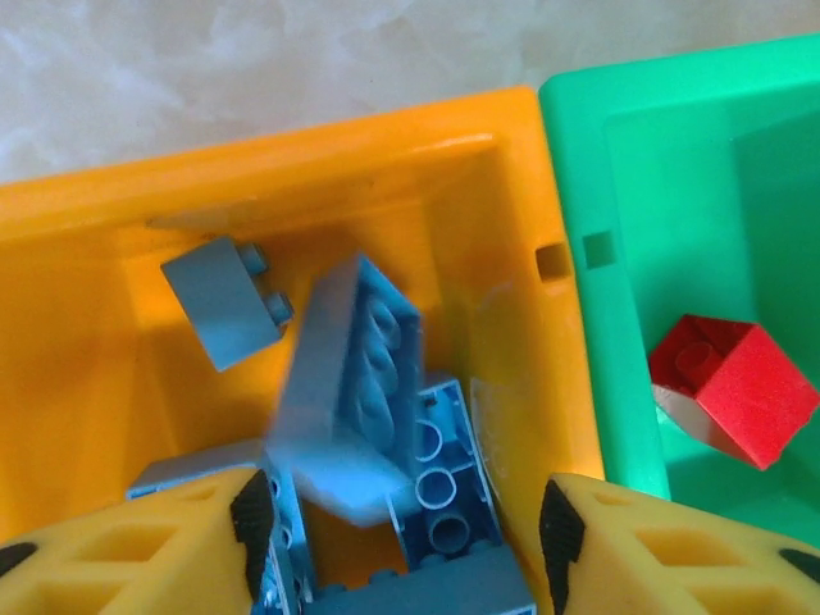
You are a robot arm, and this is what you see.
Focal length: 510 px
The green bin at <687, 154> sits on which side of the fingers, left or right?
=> right
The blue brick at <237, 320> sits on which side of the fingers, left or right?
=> left
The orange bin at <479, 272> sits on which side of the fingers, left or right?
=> right
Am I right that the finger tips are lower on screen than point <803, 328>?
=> yes
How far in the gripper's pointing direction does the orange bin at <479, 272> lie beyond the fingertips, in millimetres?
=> 50
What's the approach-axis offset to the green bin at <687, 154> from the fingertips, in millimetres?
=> 121
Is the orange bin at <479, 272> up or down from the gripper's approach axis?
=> up
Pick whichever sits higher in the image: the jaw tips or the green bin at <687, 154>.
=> the green bin at <687, 154>
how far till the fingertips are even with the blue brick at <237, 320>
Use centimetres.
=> 5.0
